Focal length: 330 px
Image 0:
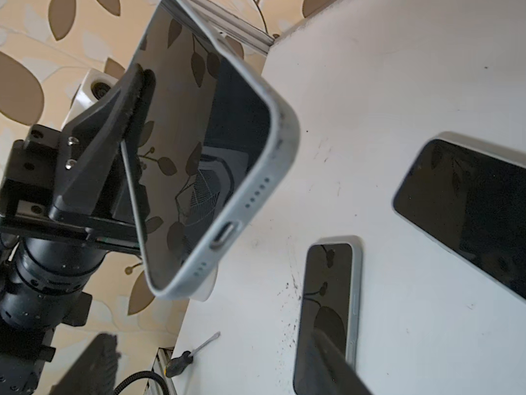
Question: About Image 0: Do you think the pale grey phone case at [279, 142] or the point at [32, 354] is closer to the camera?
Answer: The pale grey phone case at [279, 142]

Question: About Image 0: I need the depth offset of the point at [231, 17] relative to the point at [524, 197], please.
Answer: 49 cm

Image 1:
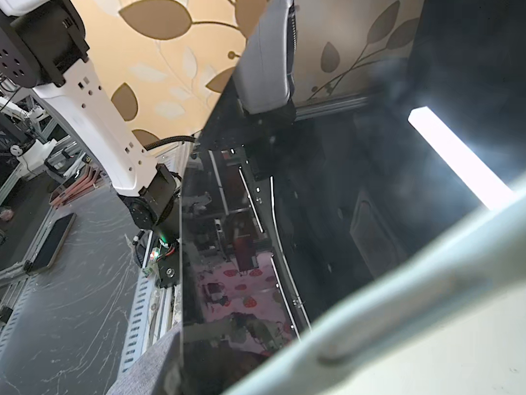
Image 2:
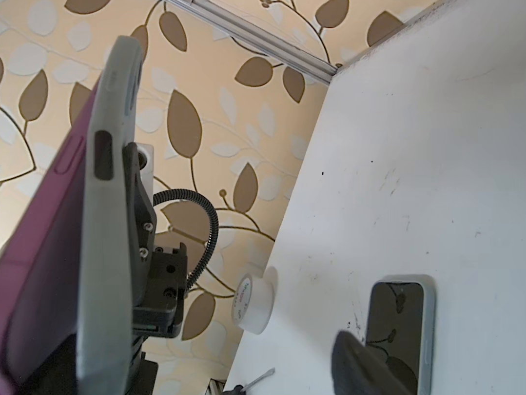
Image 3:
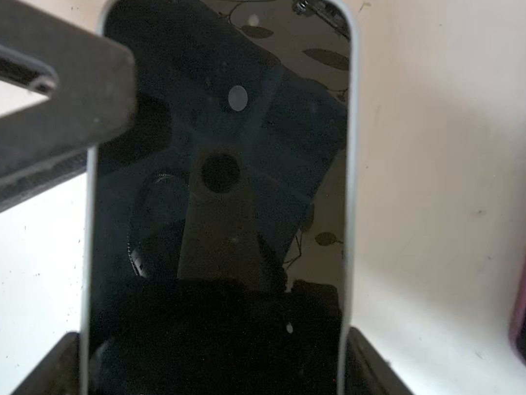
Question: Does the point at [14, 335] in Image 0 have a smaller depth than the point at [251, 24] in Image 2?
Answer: Yes

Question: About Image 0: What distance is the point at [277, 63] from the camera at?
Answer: 69 cm

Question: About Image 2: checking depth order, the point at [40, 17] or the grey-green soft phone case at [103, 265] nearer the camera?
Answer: The grey-green soft phone case at [103, 265]

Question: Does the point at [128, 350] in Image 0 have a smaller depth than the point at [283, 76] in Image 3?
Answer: No

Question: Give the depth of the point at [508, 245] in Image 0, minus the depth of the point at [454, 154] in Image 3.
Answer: 9 cm

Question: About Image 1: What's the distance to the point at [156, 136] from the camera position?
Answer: 83 cm

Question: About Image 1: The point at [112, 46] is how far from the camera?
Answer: 66 cm

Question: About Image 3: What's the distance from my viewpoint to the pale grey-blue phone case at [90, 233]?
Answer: 9 cm

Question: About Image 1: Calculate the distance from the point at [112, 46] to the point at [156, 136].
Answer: 24 cm

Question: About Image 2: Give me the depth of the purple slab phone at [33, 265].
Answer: 6 cm

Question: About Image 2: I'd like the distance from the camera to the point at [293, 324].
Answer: 55 cm

